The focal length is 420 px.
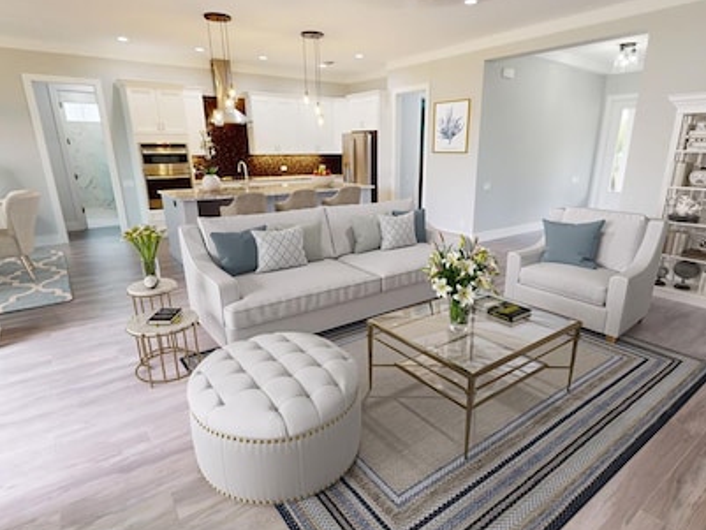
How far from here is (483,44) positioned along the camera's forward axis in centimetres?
547

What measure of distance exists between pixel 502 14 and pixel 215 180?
13.1 feet

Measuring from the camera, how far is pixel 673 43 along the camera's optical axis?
149 inches

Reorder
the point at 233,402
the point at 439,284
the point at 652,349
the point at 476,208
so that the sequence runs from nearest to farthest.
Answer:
1. the point at 233,402
2. the point at 439,284
3. the point at 652,349
4. the point at 476,208

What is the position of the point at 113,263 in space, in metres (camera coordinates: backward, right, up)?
(-5.53, -2.99, 0.01)

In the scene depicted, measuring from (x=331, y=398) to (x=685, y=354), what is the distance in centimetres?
272

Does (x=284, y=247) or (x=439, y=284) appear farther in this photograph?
(x=284, y=247)

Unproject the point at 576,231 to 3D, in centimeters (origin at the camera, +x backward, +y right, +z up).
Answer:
(-343, 189, 28)

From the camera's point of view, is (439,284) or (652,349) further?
(652,349)

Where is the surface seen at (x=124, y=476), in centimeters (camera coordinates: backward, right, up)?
(-197, -103, -97)

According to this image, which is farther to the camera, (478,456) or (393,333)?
(393,333)

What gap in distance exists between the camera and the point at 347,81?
875cm

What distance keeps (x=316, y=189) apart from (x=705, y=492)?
500 centimetres

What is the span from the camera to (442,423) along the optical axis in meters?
2.23

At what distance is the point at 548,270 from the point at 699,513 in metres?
2.03

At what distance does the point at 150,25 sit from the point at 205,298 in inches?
154

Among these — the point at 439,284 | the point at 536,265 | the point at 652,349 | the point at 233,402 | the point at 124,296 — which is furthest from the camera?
the point at 124,296

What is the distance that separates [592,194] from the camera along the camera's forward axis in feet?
24.8

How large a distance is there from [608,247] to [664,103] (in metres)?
1.70

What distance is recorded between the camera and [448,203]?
6431 millimetres

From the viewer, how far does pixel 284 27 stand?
510 cm

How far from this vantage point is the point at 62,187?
25.0 feet

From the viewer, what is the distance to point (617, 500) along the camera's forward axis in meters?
1.71
